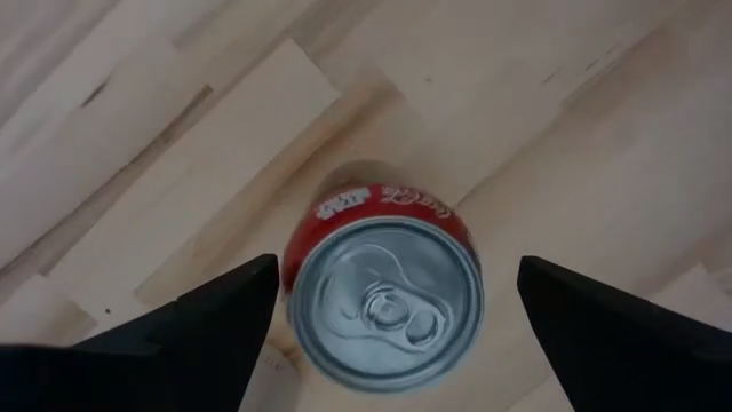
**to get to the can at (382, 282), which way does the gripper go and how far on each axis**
6 millimeters to the left / 0 millimeters down / 4 millimeters back.

